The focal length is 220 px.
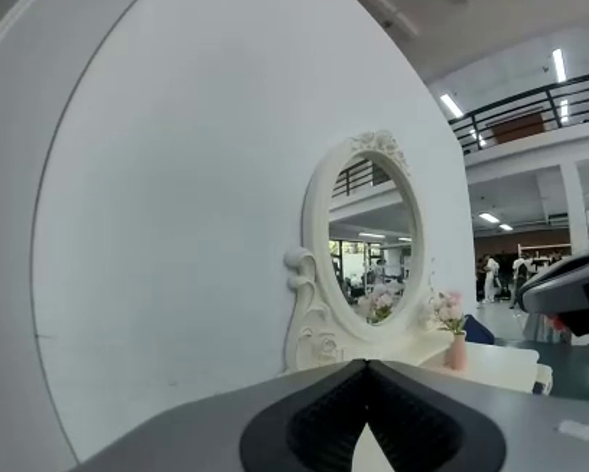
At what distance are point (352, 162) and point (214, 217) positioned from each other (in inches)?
15.73

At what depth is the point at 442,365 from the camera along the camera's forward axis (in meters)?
0.55

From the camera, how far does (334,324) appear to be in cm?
50.3

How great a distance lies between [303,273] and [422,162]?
2.588ft

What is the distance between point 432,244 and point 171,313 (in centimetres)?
86.1

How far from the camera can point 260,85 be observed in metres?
0.54

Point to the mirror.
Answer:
(374,240)

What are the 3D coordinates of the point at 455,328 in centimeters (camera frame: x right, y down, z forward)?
(49.7, 29.5, 52.3)

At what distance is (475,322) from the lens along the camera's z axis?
0.90 m

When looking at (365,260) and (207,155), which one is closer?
(207,155)

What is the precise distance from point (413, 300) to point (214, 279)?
624 millimetres

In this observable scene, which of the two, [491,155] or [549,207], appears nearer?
[491,155]

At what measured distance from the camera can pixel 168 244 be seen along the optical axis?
0.41 meters

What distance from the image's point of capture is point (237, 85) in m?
0.51

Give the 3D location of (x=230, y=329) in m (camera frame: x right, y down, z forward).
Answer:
(-0.138, 0.186, 0.434)

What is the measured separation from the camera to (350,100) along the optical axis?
68.6 cm

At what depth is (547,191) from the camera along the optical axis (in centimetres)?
207.1

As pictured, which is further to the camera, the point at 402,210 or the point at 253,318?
the point at 402,210
